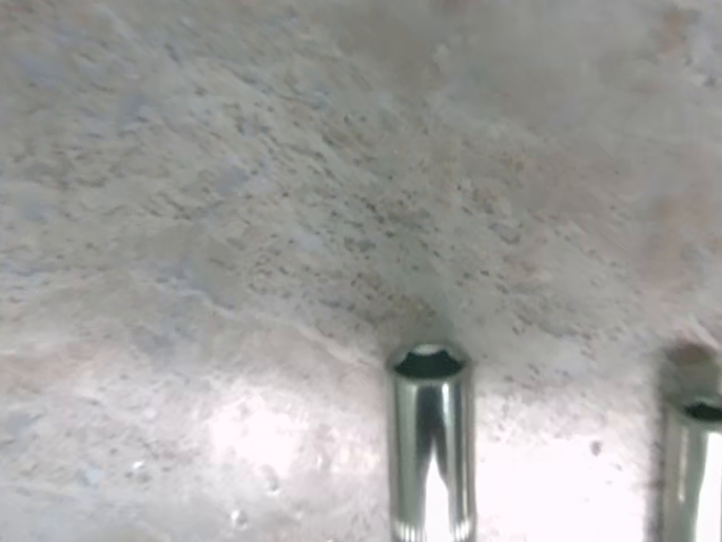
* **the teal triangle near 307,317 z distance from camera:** Teal triangle not visible
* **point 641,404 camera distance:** 12 centimetres
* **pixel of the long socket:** 432,496
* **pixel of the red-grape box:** Can't see any red-grape box
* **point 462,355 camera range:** 12 centimetres
